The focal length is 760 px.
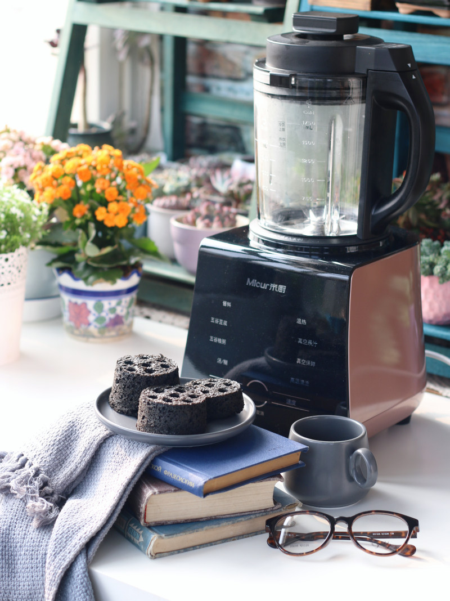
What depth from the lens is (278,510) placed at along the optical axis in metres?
0.78

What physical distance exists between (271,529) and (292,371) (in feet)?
0.68

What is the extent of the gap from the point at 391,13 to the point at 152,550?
0.98m

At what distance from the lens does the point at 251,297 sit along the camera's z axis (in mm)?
940

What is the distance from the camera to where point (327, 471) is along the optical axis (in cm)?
79

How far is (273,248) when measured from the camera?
3.10 ft

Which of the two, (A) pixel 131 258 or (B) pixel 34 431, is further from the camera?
(A) pixel 131 258

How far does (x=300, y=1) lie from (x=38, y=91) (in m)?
1.24

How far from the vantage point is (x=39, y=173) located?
128cm

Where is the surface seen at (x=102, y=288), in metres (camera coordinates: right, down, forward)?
(-0.21, -0.02, 1.26)

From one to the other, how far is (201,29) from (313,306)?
0.76 meters

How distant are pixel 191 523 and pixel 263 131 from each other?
514 mm

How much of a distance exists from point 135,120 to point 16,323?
4.46 ft

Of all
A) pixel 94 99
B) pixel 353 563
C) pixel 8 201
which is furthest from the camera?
pixel 94 99

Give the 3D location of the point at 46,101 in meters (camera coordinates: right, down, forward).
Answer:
(-0.56, -0.62, 2.36)

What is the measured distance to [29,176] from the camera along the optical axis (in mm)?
1365

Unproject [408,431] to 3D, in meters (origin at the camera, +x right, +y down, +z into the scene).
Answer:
(0.25, 0.18, 1.02)

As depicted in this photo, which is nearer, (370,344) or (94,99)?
(370,344)

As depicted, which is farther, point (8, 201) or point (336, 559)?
point (8, 201)

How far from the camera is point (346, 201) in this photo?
96 cm

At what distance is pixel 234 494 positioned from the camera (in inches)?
29.6

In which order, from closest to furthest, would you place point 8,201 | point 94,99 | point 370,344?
1. point 370,344
2. point 8,201
3. point 94,99

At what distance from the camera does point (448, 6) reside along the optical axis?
127 cm
